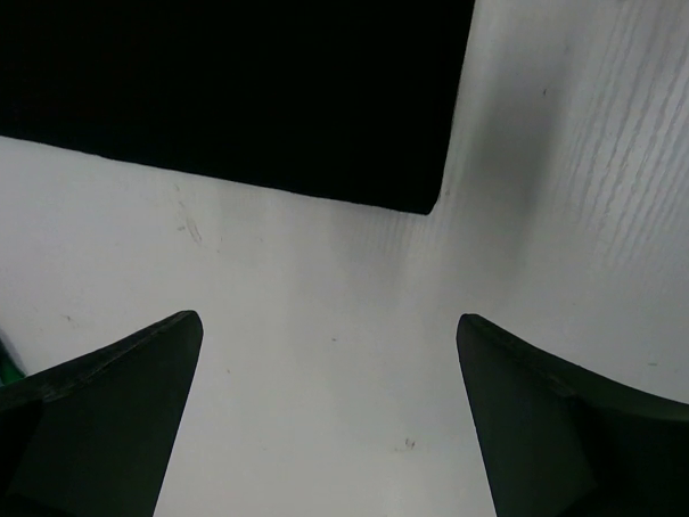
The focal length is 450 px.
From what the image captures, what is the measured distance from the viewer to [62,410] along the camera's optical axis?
0.08m

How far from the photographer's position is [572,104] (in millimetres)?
166

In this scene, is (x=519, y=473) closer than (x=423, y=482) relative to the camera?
Yes

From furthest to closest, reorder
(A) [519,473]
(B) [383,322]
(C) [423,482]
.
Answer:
(C) [423,482], (B) [383,322], (A) [519,473]

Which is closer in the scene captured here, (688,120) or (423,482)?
(688,120)

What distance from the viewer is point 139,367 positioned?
106mm

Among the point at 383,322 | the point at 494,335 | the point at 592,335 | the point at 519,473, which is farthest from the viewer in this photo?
the point at 383,322

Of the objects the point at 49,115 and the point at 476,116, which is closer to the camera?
the point at 476,116

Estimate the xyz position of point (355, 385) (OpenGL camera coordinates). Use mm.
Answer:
(7, -77, -270)

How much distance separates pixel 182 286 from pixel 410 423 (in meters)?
0.17

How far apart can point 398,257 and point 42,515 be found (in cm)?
17.1

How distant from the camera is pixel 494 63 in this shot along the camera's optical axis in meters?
0.17

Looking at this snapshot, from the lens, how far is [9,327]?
38.3 centimetres

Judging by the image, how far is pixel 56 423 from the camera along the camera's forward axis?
0.07 metres

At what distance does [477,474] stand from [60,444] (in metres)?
0.25

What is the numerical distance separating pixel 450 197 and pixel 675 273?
0.316 feet

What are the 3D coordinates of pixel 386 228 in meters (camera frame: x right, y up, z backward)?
(0.020, 0.014, -0.215)

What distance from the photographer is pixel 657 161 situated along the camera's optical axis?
16.5cm

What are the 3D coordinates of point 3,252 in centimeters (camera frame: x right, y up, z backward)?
(-25.8, 0.5, -33.4)

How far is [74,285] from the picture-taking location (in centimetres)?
32.2

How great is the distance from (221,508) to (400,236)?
334 mm

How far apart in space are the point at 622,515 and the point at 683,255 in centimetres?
15.1

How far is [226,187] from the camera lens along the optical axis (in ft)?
0.77
